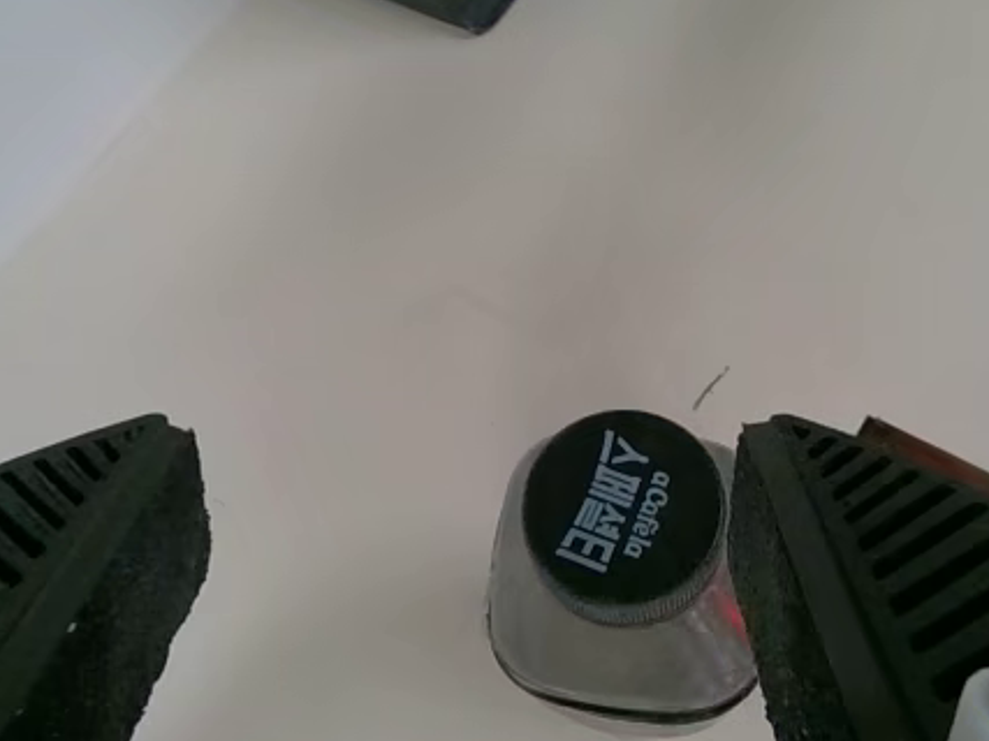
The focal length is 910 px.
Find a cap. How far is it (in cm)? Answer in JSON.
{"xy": [624, 494], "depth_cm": 17.2}
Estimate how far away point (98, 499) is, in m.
0.101
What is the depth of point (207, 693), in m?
0.332
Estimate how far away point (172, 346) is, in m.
0.397
